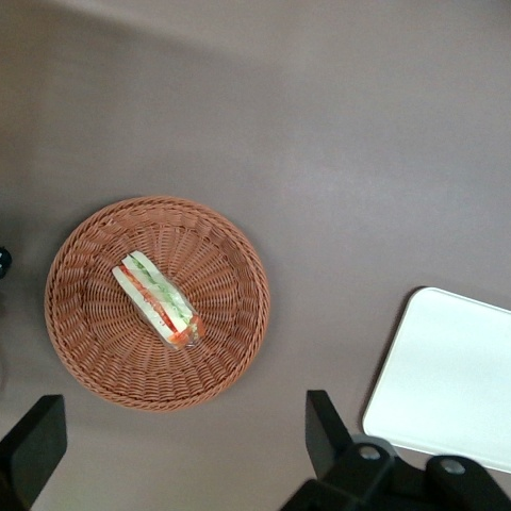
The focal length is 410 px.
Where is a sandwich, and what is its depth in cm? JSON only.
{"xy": [159, 299], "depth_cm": 50.7}
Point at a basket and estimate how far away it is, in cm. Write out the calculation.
Pixel: (88, 341)
Edges: (44, 303), (268, 303)
Size in the image = 268 - 44 = 224 px
Real size ≈ 29.4 cm
Depth = focal length * real size / size in the image = 410 * 29.4 / 224 = 53.8 cm
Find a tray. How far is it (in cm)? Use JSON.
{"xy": [476, 384], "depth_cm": 67.0}
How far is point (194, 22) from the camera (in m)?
0.546
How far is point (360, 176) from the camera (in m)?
0.600
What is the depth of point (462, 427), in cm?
68.2
